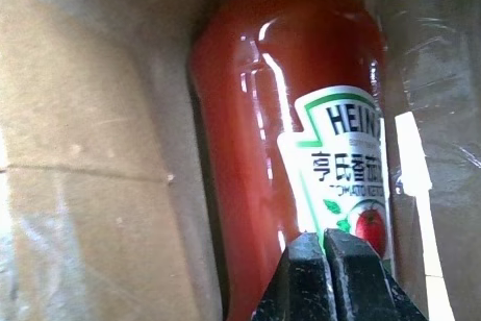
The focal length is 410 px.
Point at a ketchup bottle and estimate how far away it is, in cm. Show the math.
Pixel: (286, 66)
Opposite edges: (213, 177), (380, 158)
Size in the image = sqrt((380 - 213)^2 + (177 - 158)^2) = 168 px
Actual size ≈ 4.4 cm
Depth = focal length * actual size / size in the image = 410 * 4.4 / 168 = 10.7 cm
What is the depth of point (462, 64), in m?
0.121
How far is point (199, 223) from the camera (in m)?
0.109
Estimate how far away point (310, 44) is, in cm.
10.0
